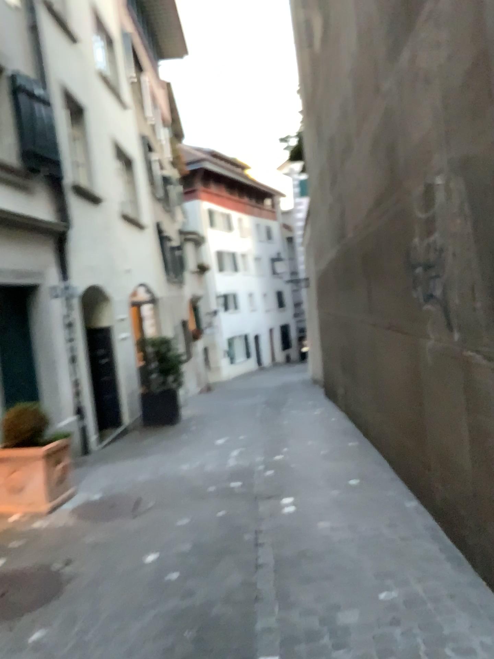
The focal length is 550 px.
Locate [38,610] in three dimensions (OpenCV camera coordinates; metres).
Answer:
(-1.10, 1.53, 2.95)

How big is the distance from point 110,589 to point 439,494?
1.96 metres

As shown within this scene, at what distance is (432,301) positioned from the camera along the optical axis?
3.01m

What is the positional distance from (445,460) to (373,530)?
30.9 inches

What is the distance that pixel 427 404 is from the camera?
331 centimetres

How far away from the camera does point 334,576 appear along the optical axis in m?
2.96

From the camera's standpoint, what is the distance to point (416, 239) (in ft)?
10.6

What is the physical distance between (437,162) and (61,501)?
4.10 m

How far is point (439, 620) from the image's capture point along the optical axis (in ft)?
7.90

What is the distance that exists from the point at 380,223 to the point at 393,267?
0.45 m

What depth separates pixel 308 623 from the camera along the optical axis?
2.56 m

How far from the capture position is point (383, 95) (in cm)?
376

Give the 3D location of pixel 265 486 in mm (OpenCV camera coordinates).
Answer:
(164, 1402, 4730)

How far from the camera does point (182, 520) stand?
4.12 m

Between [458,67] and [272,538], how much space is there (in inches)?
113

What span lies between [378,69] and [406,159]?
101 centimetres

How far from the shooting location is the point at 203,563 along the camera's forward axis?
3326 mm

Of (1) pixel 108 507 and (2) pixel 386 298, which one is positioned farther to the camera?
(1) pixel 108 507

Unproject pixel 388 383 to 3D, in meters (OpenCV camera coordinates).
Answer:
(1.13, 0.49, 4.40)
